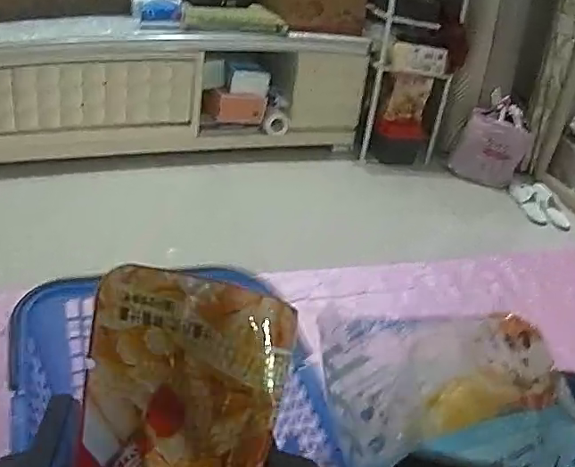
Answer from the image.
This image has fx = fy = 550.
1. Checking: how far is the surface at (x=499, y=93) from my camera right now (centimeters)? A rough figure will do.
192 centimeters
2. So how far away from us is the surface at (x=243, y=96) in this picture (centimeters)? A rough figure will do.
169 centimeters
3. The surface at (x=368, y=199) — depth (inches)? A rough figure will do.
68 inches
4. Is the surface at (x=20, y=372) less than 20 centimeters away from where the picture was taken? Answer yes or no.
No
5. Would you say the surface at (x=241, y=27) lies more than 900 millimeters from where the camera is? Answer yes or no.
Yes
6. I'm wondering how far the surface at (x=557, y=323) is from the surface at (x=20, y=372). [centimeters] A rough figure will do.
61 centimeters
